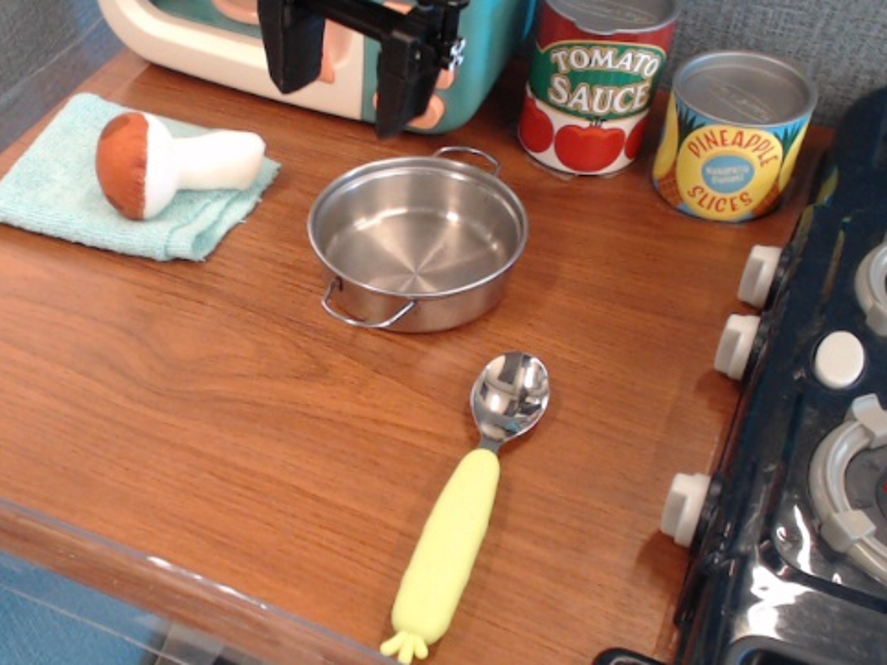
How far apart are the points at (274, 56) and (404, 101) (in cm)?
6.7
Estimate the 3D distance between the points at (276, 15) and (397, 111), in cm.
6.5
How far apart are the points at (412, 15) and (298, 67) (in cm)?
7.4
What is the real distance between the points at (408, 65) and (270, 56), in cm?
7.4
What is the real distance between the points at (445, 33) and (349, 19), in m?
0.045
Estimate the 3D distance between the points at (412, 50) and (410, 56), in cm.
0.2
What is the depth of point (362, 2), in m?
0.446
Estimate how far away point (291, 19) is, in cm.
46.2
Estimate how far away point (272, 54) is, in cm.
47.1
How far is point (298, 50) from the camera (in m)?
0.477
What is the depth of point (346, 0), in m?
0.446
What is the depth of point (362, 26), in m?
0.444
